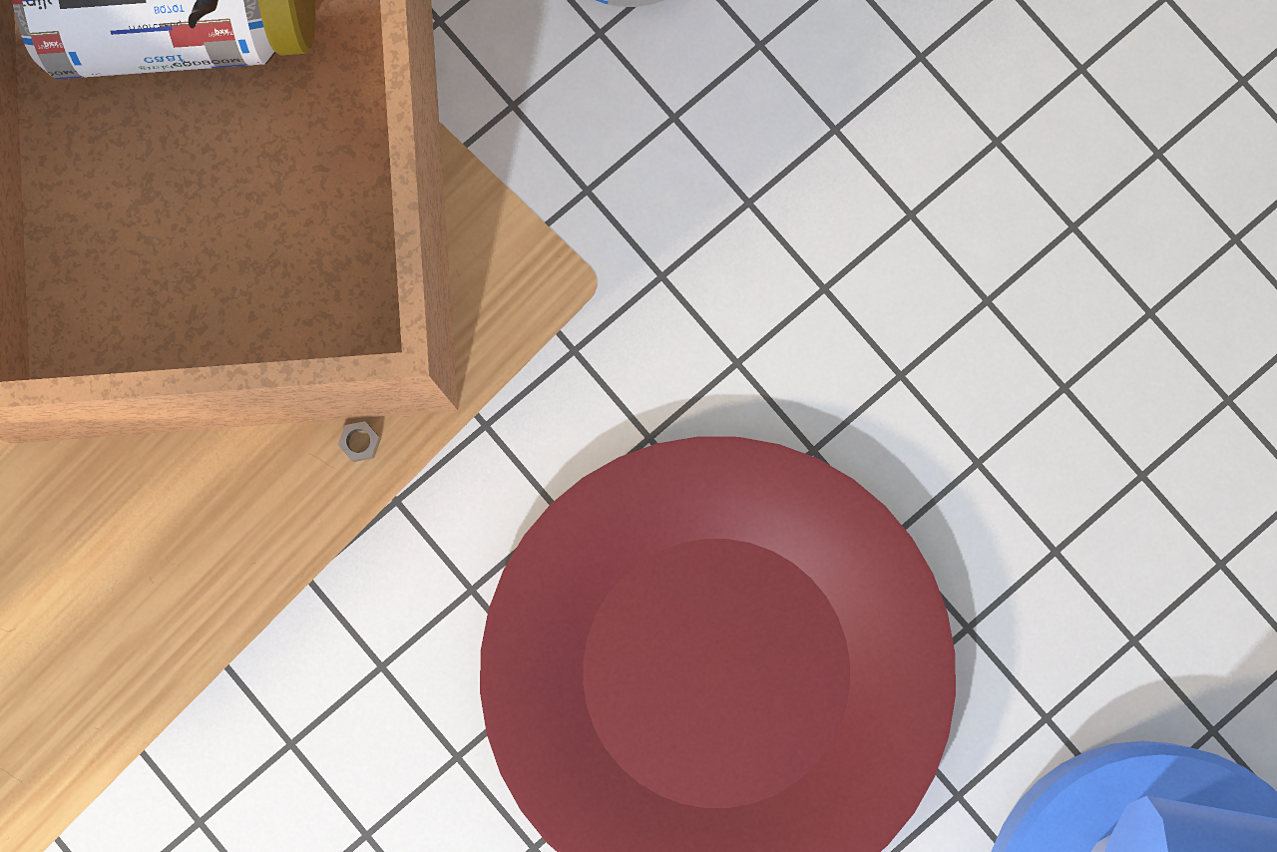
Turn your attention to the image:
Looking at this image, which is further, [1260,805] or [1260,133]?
[1260,133]

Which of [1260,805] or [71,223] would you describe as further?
[71,223]

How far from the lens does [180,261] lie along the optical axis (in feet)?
2.88

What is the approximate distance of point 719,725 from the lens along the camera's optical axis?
0.86 metres

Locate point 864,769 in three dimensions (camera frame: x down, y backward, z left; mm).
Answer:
(149, -848, -98)

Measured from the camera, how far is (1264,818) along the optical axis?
65.9 cm

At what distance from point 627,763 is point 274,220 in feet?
0.95

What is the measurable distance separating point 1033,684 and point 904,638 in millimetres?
63

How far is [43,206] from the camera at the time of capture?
882mm

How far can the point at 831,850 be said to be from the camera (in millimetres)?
841

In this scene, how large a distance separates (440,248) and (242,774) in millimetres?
247

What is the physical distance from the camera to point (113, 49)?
83.0 cm

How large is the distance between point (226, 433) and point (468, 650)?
0.478 ft

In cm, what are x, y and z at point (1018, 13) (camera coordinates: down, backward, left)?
(-18.9, -89.4, -17.4)

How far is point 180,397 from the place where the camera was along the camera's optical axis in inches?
30.09

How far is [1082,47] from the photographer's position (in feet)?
2.93

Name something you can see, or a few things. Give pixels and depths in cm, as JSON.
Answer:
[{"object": "plate", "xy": [717, 658], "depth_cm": 86.0}]
